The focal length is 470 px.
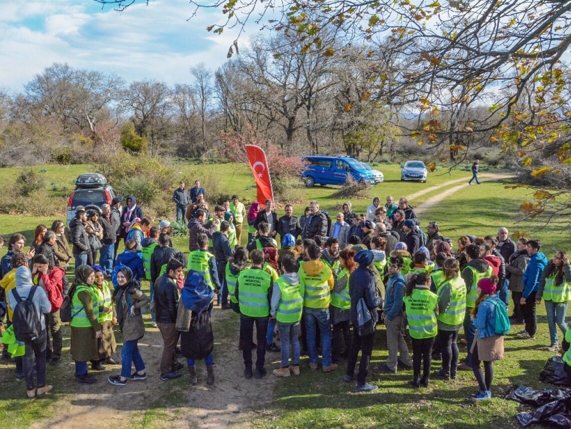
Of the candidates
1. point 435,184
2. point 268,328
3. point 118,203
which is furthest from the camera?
point 435,184

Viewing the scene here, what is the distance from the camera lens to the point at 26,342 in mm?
5366

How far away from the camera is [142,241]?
26.3ft

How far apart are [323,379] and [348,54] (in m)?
4.11

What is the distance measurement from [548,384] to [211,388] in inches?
168

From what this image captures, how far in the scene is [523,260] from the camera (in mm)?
7710

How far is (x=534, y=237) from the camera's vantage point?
14.5 meters

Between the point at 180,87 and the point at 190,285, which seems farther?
the point at 180,87

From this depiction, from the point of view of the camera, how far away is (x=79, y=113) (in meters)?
55.0

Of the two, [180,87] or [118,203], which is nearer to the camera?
[118,203]

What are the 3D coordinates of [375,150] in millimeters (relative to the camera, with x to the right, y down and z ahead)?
(8397, -5952, 43879)

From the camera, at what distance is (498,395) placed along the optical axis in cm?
571

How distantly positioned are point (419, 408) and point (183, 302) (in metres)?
3.00

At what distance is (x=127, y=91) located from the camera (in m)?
57.3

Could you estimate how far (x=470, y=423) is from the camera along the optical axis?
5.14 m

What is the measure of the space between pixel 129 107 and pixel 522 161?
58.1m

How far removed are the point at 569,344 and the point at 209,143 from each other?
54540 mm

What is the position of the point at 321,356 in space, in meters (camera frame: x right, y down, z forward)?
(0.51, 2.05, 6.75)

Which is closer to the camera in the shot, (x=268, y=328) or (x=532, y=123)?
(x=532, y=123)

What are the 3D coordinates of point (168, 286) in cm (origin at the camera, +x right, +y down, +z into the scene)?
(-143, 88, 564)

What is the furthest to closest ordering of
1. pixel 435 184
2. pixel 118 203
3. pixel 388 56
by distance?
pixel 435 184, pixel 118 203, pixel 388 56

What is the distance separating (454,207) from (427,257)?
14553 millimetres

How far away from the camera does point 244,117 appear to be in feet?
165
